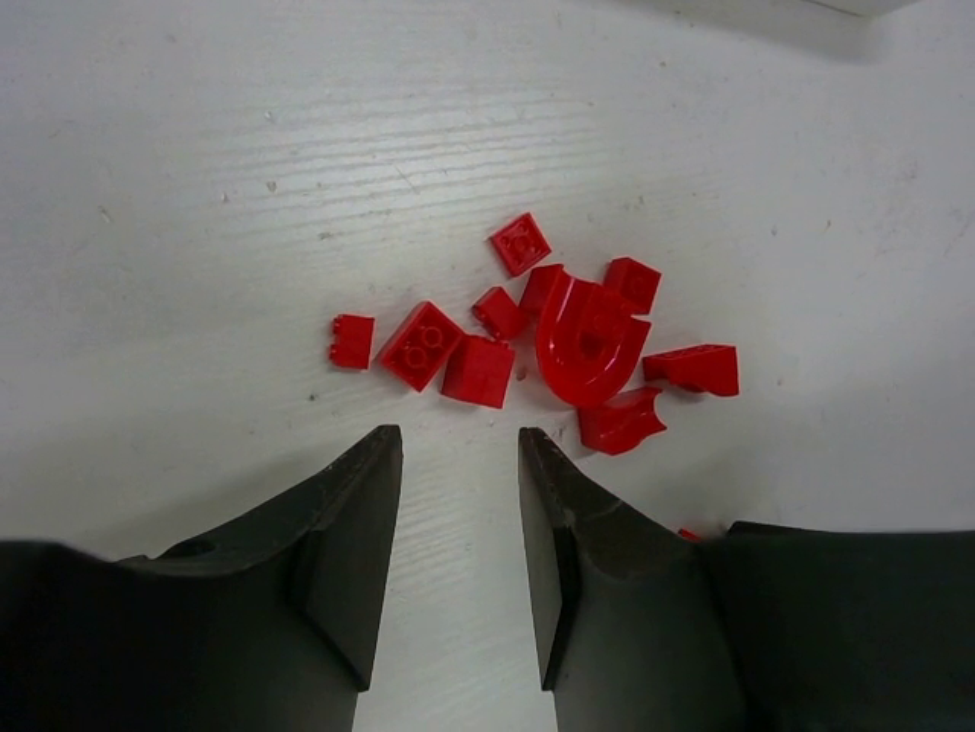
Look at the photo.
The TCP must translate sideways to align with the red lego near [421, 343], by 0.6 inches to the left.
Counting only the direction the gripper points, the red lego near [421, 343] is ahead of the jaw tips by 1.6 inches.
